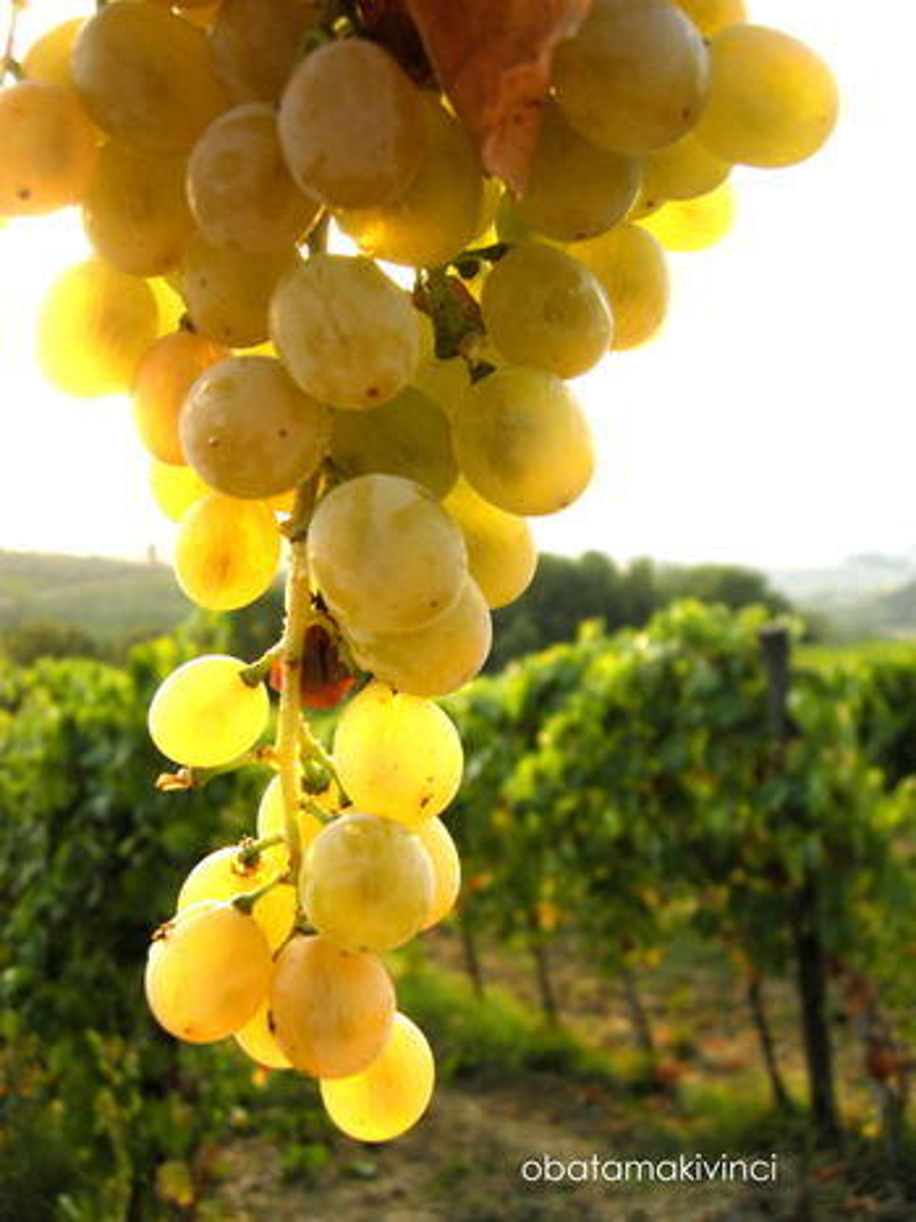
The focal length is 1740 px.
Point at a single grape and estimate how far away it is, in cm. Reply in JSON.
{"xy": [352, 124], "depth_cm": 17.8}
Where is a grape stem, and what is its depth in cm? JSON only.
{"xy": [208, 773], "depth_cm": 23.3}
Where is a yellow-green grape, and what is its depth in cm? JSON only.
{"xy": [427, 200], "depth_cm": 19.2}
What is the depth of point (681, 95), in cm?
18.6
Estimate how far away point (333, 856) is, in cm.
20.7
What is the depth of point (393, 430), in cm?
20.8
